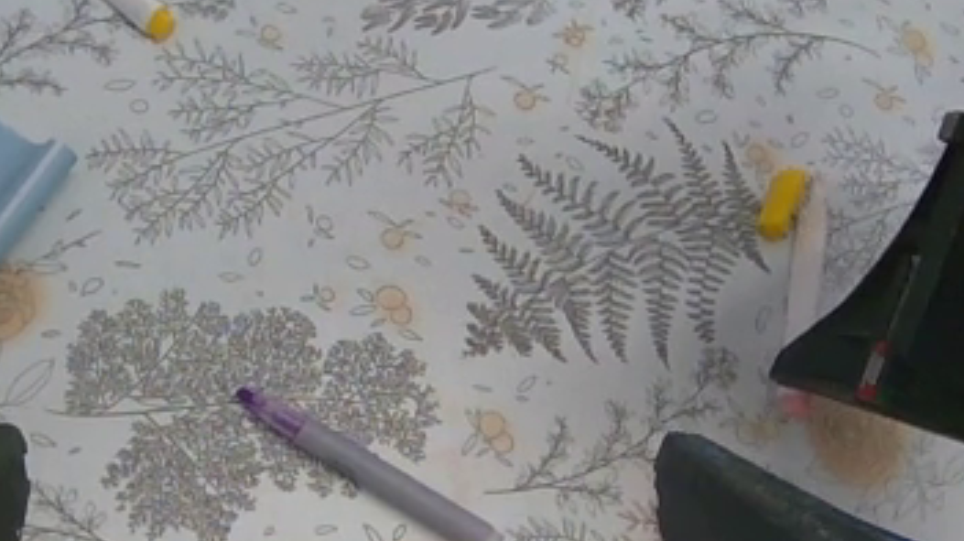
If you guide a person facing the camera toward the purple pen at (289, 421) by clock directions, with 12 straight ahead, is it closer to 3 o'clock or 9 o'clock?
3 o'clock

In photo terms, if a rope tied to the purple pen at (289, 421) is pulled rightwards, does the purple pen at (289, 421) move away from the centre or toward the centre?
toward the centre

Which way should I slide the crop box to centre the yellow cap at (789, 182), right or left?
right

